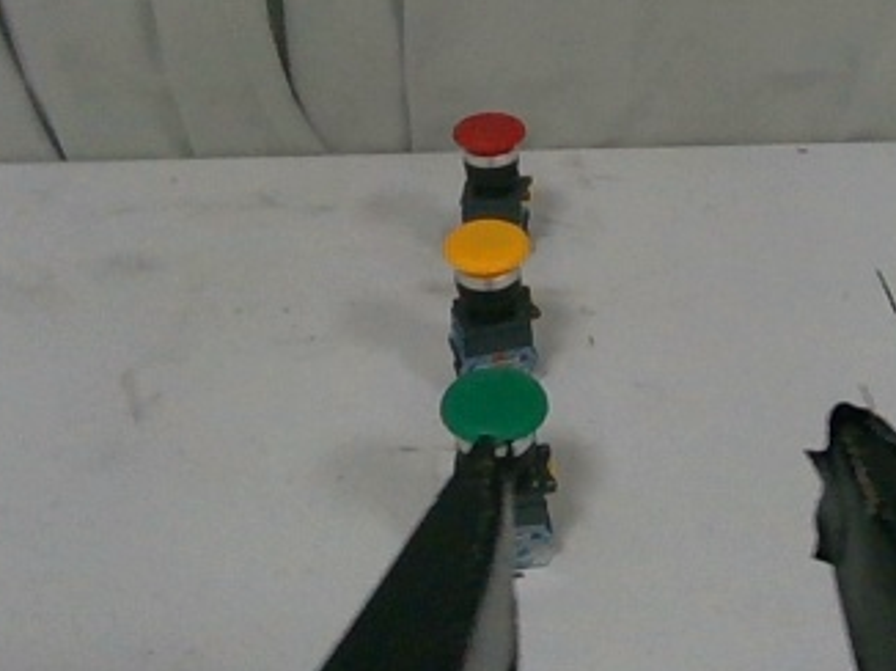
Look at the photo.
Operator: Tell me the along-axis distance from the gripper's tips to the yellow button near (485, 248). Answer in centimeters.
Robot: 32.4 cm.
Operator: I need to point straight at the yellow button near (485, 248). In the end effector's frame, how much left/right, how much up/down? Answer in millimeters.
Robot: Left by 29 mm / down by 183 mm.
